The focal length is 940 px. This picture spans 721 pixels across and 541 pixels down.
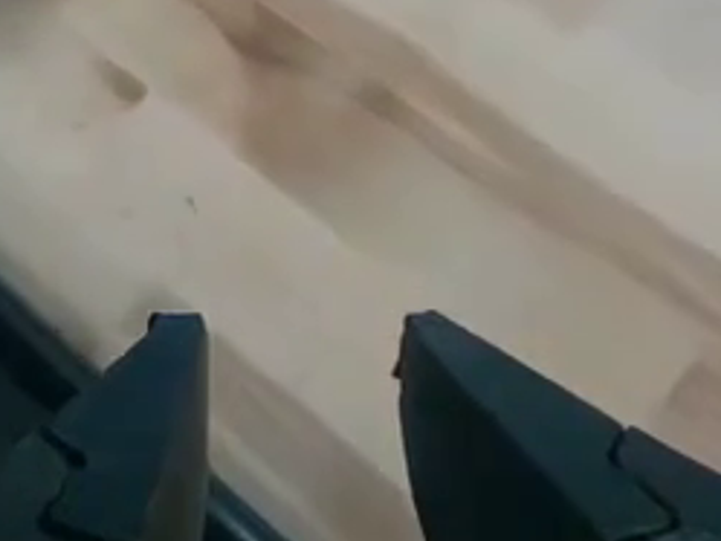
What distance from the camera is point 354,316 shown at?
268 mm

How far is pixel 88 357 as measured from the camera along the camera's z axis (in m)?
0.274

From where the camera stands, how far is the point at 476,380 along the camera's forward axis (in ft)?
0.293

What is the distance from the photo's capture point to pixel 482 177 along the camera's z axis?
0.894 ft

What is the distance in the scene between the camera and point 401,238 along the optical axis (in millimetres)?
271

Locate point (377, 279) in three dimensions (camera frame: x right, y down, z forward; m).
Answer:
(0.004, 0.002, 0.270)

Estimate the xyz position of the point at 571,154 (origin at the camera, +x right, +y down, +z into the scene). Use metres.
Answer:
(0.058, -0.033, 0.271)

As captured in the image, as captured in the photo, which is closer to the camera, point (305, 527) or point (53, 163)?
point (305, 527)

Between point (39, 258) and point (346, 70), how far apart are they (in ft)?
0.362

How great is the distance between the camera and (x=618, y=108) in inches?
10.73

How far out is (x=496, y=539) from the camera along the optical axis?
8.4 centimetres

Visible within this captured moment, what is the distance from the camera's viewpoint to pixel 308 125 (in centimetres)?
28.1

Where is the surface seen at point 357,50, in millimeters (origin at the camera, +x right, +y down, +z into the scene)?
(-1, -67, 285)

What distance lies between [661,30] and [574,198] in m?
0.055

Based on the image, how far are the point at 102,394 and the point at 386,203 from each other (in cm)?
19.8

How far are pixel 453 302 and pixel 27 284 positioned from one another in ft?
0.419

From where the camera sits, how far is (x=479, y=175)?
27.3 centimetres

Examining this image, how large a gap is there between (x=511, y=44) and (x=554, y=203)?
0.163 feet

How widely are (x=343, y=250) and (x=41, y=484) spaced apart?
0.209 m
